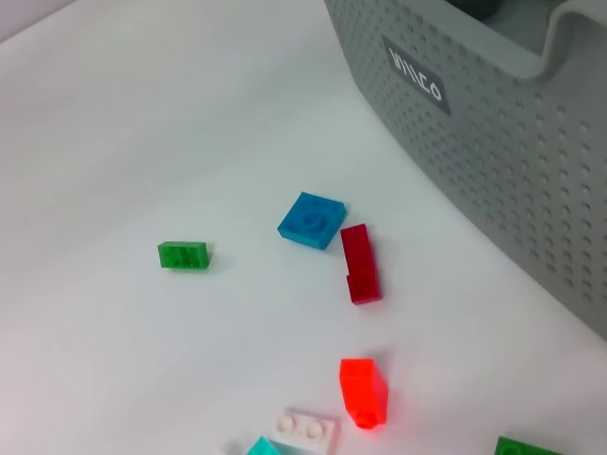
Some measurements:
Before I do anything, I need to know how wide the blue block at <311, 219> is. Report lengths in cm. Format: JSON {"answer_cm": 3.4}
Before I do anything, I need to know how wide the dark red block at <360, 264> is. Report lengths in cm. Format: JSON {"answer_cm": 1.6}
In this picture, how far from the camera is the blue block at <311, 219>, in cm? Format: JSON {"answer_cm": 40.0}
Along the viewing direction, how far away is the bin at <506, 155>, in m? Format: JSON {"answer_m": 0.265}
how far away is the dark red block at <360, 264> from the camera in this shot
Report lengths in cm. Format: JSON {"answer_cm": 36.7}
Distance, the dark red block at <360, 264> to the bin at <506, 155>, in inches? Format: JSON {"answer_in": 4.9}
